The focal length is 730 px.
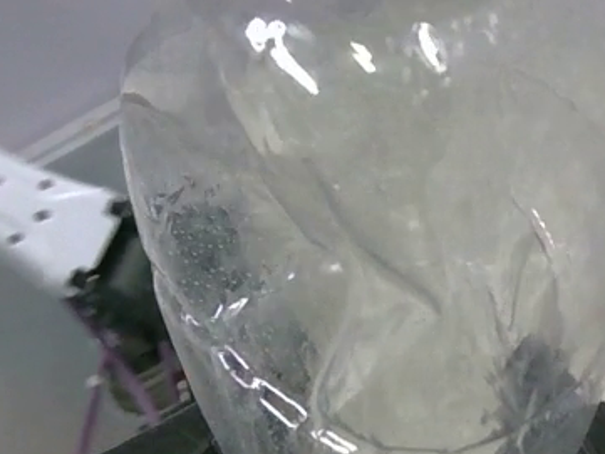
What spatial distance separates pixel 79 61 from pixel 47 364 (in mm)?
280

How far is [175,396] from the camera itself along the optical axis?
20.68 inches

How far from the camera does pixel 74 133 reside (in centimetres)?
77.6

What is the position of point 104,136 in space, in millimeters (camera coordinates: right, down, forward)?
(-185, -86, 758)

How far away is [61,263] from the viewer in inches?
17.45

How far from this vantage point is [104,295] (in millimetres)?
453

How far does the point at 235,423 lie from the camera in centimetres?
9.9

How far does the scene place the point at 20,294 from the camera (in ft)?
2.308

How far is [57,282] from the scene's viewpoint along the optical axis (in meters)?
0.446

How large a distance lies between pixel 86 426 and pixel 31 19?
350 mm

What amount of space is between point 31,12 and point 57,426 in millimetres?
349

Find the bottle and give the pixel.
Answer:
[392, 250]

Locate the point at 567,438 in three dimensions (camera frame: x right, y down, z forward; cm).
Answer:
(3.3, 2.7, 8.7)

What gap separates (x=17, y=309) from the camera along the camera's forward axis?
0.697 metres
